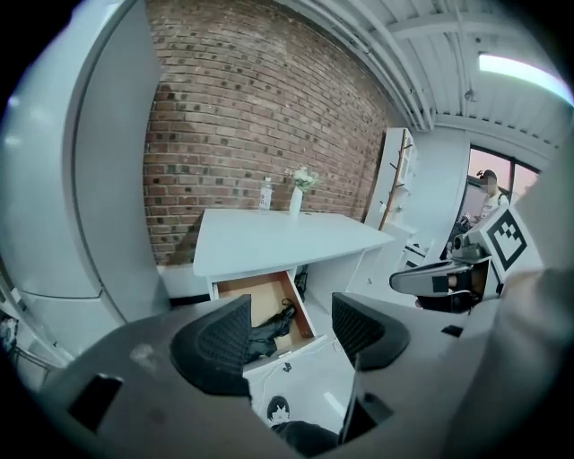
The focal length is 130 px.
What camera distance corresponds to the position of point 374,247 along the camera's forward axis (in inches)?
28.26

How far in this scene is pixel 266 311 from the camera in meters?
0.489

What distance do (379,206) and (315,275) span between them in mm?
1211

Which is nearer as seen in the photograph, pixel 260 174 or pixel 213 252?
pixel 213 252

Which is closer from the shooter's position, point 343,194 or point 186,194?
point 186,194

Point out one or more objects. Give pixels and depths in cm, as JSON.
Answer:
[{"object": "white counter", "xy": [268, 241], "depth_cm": 50.4}, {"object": "open drawer", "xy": [261, 291], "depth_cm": 53.7}, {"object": "black umbrella", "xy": [266, 332], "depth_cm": 38.4}]

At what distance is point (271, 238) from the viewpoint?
0.531 m

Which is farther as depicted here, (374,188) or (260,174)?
(374,188)

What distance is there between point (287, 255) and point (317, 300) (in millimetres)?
961

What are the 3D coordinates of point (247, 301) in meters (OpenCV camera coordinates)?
(-0.029, 0.052, 0.084)

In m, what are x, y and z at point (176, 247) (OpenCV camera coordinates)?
(-0.724, 0.140, 0.722)

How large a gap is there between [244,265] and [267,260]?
7.3 centimetres

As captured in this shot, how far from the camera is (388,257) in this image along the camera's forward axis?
1.355 m

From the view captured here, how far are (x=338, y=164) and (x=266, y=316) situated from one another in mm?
1293

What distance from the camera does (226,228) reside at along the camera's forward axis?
1.803 feet

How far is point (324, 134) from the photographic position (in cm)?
97.1

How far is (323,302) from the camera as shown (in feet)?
3.531

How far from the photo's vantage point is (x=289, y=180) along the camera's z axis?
38.47 inches
